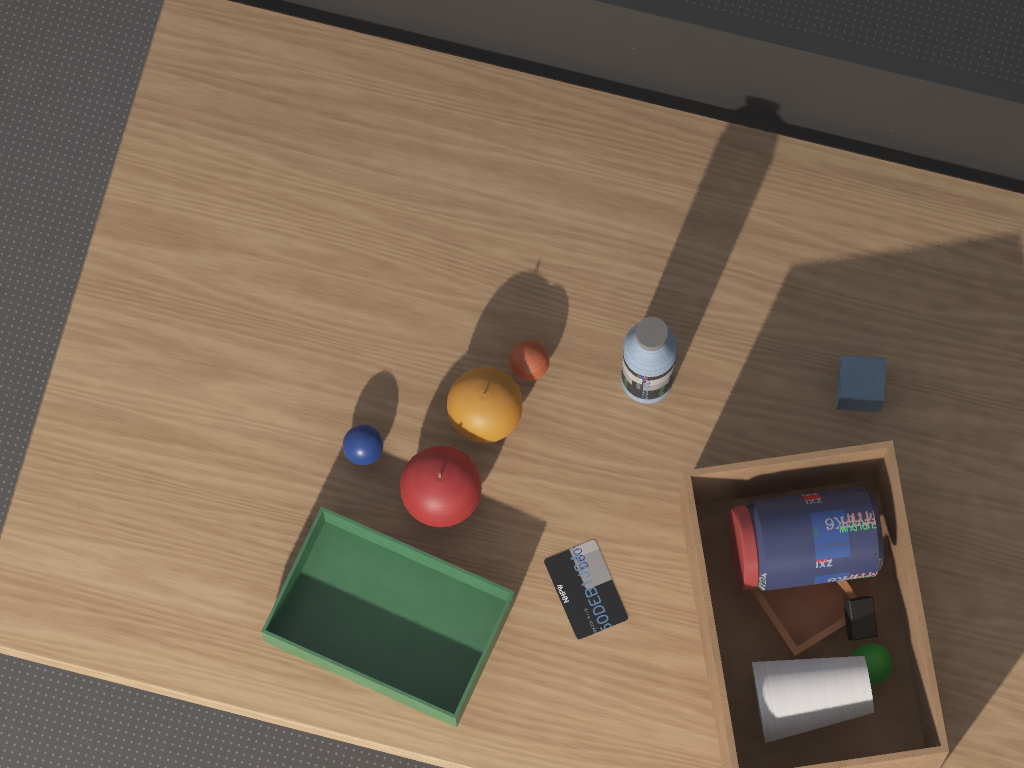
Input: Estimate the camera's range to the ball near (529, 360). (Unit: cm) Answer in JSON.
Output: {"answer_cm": 371}
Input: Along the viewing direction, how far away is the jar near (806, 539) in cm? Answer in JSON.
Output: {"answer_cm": 358}
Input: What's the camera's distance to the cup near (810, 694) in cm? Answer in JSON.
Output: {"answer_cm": 357}
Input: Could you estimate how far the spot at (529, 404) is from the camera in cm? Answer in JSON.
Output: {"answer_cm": 374}
